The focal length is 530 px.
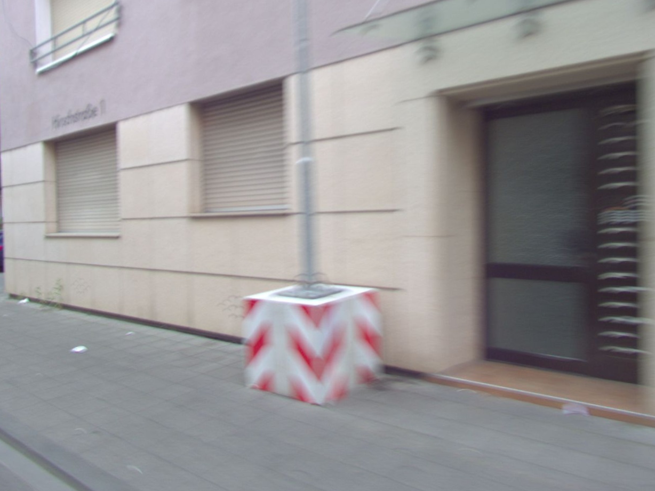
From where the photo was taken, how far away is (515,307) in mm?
4667

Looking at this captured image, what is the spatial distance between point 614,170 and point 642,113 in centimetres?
43

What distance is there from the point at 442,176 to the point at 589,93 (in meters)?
1.24

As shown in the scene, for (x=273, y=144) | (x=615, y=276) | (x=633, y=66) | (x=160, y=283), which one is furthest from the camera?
(x=160, y=283)

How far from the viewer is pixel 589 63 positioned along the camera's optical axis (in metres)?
3.64

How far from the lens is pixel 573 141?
14.0ft

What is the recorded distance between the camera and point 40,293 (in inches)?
345

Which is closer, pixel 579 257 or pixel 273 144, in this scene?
pixel 579 257

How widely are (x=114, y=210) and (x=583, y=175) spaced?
625 centimetres

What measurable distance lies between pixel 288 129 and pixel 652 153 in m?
3.22

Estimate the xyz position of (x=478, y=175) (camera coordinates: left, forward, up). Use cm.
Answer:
(-129, 467, 59)

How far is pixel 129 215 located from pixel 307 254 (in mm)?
3702

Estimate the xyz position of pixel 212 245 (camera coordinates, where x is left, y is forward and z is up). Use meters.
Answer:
(1.32, 6.03, 0.00)

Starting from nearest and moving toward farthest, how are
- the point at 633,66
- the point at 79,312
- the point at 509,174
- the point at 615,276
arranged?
1. the point at 633,66
2. the point at 615,276
3. the point at 509,174
4. the point at 79,312

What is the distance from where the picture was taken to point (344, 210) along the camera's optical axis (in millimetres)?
4864

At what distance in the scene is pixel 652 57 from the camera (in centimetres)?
376

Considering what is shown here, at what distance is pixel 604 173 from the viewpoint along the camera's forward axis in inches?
163

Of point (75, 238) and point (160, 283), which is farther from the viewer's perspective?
point (75, 238)

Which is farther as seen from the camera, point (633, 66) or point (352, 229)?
point (352, 229)

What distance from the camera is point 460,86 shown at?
13.7 feet

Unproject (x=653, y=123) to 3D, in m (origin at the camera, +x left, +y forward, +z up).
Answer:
(-2.30, 3.89, 0.84)

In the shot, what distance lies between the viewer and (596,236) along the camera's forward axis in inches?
165

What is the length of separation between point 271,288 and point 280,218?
2.32 ft
